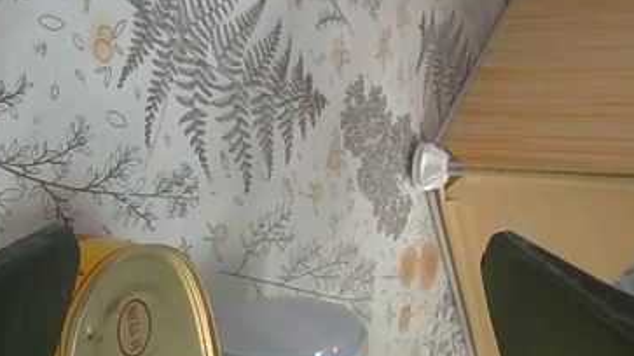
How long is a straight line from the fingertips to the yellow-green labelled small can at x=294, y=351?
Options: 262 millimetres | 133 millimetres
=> 133 millimetres
